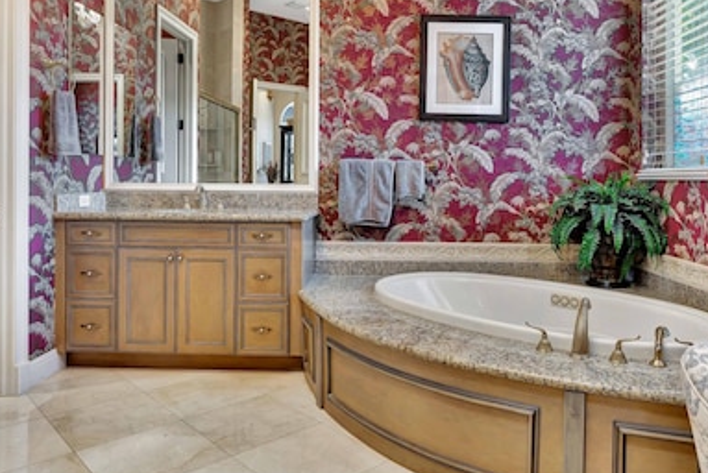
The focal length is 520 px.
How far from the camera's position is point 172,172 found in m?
3.10

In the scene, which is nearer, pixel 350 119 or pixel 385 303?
pixel 385 303

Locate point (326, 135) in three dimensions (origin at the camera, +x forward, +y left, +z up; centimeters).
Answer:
(296, 16, 60)

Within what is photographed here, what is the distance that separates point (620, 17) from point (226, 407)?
2.86 m

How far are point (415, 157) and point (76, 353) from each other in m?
2.09

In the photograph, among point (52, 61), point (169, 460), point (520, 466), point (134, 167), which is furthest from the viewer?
point (134, 167)

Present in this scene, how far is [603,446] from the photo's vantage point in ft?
4.95

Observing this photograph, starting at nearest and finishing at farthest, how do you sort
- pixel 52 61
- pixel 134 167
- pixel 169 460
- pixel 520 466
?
1. pixel 520 466
2. pixel 169 460
3. pixel 52 61
4. pixel 134 167

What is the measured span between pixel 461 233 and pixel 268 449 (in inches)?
61.1

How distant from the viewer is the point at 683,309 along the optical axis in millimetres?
2065

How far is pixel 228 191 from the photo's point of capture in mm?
3053

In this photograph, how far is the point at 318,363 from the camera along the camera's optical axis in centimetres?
236

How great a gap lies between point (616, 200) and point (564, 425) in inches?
52.8

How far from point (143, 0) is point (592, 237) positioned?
9.28 ft

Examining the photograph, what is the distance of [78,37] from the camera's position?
9.19ft

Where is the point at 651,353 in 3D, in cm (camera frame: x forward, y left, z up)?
(164, -94, -36)

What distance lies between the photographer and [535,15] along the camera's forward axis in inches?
109

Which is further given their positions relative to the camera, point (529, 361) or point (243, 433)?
point (243, 433)

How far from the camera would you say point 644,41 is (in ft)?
8.59

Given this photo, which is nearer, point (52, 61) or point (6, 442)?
point (6, 442)

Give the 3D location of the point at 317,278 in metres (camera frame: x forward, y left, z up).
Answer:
(2.91, 0.20, -0.22)

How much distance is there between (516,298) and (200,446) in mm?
1589

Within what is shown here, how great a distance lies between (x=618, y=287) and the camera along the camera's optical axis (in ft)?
8.35
